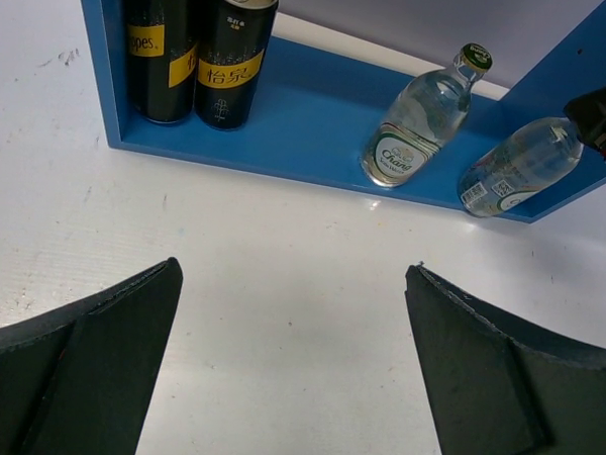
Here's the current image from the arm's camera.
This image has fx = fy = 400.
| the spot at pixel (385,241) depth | 0.426 m |
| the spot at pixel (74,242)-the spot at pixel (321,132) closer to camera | the spot at pixel (74,242) |
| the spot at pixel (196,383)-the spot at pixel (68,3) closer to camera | the spot at pixel (196,383) |
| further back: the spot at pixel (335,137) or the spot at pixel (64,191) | the spot at pixel (335,137) |
